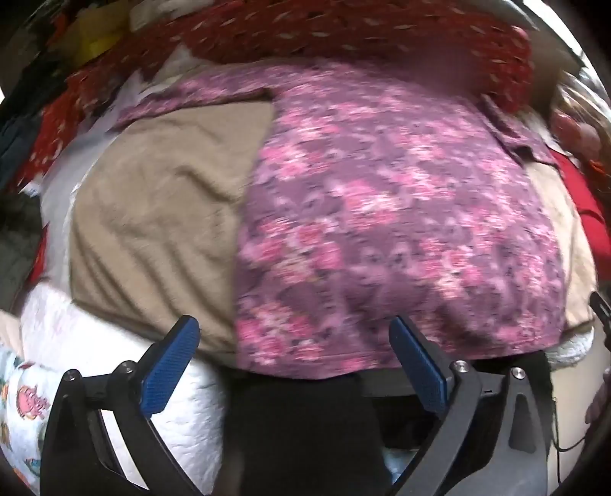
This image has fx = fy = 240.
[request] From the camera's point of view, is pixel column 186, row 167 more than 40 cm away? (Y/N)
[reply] N
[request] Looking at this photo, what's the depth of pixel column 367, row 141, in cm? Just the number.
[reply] 25
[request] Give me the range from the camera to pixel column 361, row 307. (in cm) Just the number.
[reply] 18
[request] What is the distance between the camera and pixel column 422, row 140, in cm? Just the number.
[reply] 25
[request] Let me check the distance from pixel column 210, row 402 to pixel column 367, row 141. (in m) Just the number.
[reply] 0.33
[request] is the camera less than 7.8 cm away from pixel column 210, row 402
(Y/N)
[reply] N
